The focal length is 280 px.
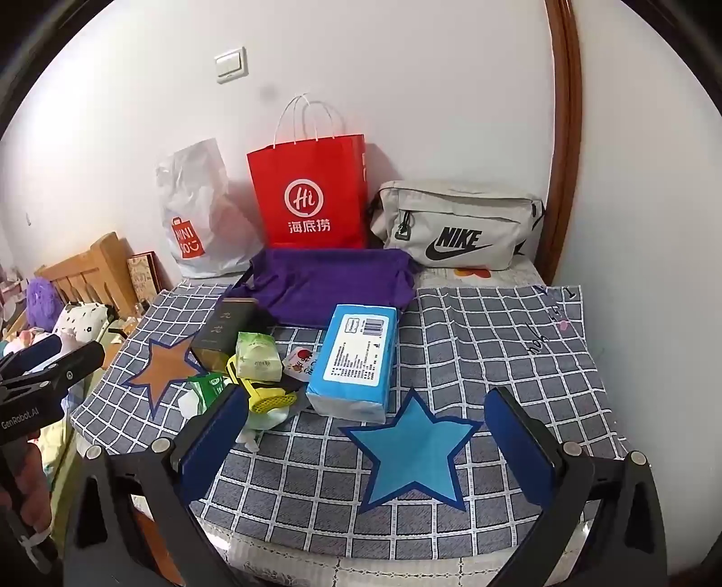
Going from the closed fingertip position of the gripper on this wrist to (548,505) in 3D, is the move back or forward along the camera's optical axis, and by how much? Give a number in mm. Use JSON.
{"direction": "back", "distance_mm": 82}

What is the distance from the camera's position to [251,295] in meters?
0.53

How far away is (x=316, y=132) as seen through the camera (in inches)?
21.58

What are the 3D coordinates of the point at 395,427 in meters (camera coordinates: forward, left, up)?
(0.311, -0.035, -0.145)

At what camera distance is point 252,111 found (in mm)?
512

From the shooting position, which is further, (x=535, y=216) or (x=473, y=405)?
(x=535, y=216)

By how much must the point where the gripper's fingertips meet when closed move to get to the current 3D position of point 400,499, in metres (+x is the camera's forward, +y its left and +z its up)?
(0.112, -0.035, -0.165)

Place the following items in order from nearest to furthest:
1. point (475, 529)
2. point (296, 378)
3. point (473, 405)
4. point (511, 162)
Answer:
point (475, 529) < point (473, 405) < point (296, 378) < point (511, 162)

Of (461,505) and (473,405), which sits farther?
(473,405)

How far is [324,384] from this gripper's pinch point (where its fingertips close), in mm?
190

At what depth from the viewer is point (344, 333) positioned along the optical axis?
36.4 cm

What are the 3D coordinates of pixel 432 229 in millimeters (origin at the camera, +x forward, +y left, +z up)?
(534, -131, 156)

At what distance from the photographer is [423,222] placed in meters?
0.53

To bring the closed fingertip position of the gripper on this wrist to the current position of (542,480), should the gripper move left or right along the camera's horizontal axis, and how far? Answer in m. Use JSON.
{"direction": "right", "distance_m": 0.048}

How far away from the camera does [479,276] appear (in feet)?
1.82

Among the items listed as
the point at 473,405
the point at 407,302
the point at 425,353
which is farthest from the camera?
the point at 407,302

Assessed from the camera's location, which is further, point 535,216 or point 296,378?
point 535,216

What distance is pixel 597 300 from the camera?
46.5 centimetres

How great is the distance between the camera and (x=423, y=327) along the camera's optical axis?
0.45 metres

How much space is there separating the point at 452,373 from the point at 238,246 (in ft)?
1.70

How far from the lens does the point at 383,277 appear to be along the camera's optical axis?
1.802 ft

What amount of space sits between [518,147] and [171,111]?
93.0cm

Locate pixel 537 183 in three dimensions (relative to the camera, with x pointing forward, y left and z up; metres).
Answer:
(0.564, -0.437, 0.318)

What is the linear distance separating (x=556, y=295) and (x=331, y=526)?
552mm

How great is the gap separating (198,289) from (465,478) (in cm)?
64.7

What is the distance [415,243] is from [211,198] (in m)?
0.44
